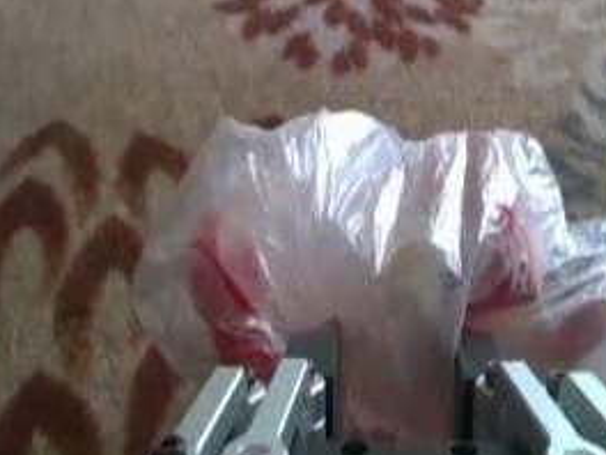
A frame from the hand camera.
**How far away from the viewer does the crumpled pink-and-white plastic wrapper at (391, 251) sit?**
19.3 cm

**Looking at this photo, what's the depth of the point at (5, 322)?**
34.2 cm

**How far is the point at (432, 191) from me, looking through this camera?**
20.5 cm

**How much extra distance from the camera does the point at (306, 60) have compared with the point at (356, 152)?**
25.7 cm

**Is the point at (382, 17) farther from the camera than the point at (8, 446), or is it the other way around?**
the point at (382, 17)

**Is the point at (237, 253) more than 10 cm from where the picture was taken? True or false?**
true

